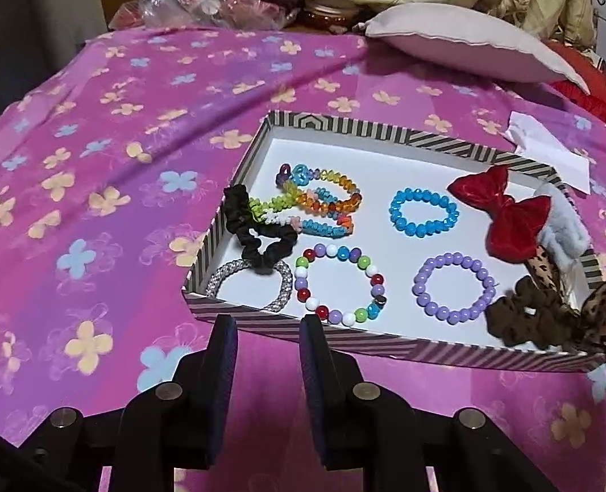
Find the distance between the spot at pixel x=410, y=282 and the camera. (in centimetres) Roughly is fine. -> 26 cm.
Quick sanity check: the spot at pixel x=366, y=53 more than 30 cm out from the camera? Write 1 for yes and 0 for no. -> 1
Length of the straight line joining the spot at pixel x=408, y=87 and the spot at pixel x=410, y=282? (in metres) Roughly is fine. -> 0.36 m.
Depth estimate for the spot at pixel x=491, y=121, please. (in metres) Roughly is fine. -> 0.44 m.
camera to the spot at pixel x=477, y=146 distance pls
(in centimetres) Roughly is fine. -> 33 cm.
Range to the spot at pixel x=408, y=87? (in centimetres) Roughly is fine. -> 48 cm.
